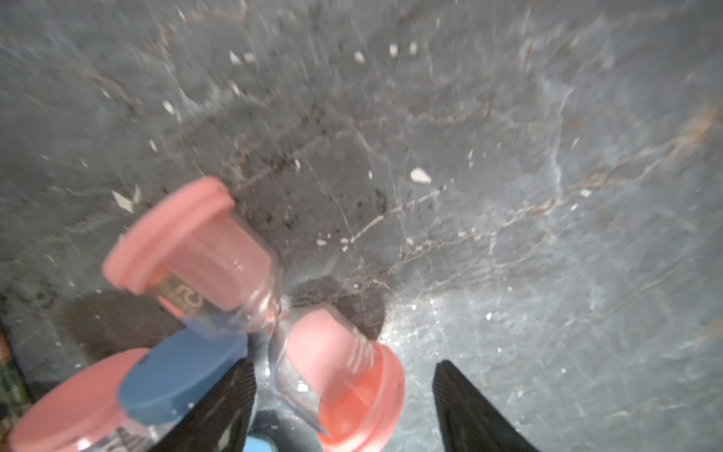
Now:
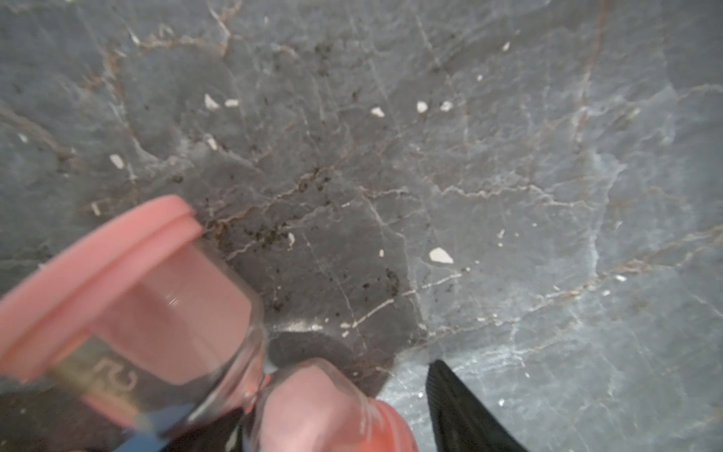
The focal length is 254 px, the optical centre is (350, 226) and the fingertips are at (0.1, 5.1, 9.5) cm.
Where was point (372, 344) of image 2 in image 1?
[368, 257]
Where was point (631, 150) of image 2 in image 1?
[576, 74]
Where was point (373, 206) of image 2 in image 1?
[360, 134]
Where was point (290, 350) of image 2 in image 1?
[301, 263]
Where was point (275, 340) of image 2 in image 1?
[288, 254]
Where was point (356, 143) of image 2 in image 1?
[343, 83]
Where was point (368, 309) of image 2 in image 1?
[363, 226]
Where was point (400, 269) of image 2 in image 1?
[387, 188]
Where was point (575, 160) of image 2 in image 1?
[527, 86]
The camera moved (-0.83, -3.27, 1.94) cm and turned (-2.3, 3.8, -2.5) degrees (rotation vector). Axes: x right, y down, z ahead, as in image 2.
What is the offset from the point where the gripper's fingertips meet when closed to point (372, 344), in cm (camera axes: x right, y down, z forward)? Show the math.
Match in image 1: (368, 257)
Lens distortion: small
With the camera's turn undone = (368, 257) rotated by (2.3, -3.8, 2.5) degrees = (350, 247)
Parallax in y = 247 - 344 = -97 px
Pixels from centre = 247 - 226 = 21 px
Depth = (focal length × move down - pixels from centre × move ahead) / parallax = (254 × (-3.27) - 21 × 1.94) / (-97) = (-830.58 - 40.74) / (-97) = -871.32 / (-97) = 9.0 cm
Right of the camera ≈ 0.8 cm
Down from the camera ≈ 3.9 cm
From the fingertips = (right, down, depth) - fingertips = (0.8, 3.9, 9.0) - (0.1, 5.1, 9.5) = (0.7, -1.2, -0.5) cm
Between the fingers? maybe
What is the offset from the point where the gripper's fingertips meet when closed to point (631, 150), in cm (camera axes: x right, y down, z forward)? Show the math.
Match in image 1: (576, 74)
Lens distortion: small
With the camera's turn undone = (576, 74) rotated by (2.3, -3.8, 2.5) degrees = (559, 78)
Parallax in x = 559 - 631 = -72 px
Pixels from centre = 559 - 350 = 209 px
Depth = (focal length × move right - pixels from centre × move ahead) / parallax = (254 × (-0.83) - 209 × 1.94) / (-72) = (-210.82 - 405.46) / (-72) = -616.28 / (-72) = 8.6 cm
Right of the camera ≈ 9.5 cm
Down from the camera ≈ -2.4 cm
From the fingertips = (right, down, depth) - fingertips = (9.5, -2.4, 8.6) - (0.1, 5.1, 9.5) = (9.4, -7.5, -0.9) cm
Between the fingers? no
